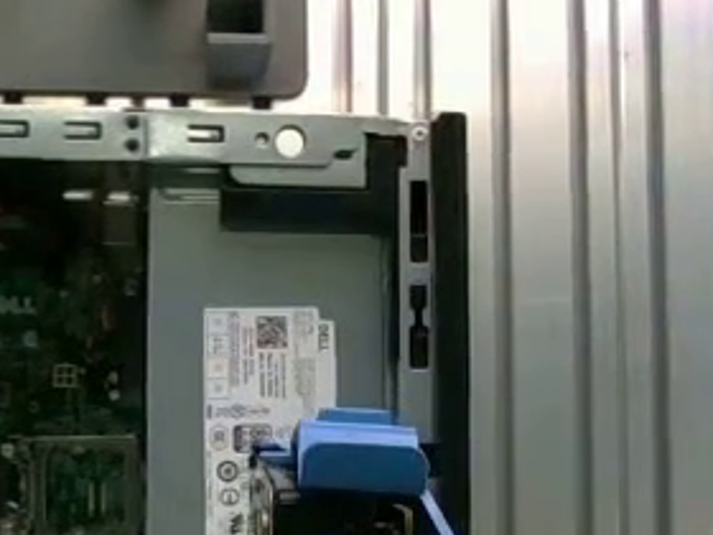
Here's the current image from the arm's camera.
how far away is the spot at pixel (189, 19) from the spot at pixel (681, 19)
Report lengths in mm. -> Roughly 248 millimeters
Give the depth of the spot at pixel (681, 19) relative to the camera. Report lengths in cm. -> Roughly 53.7 centimeters
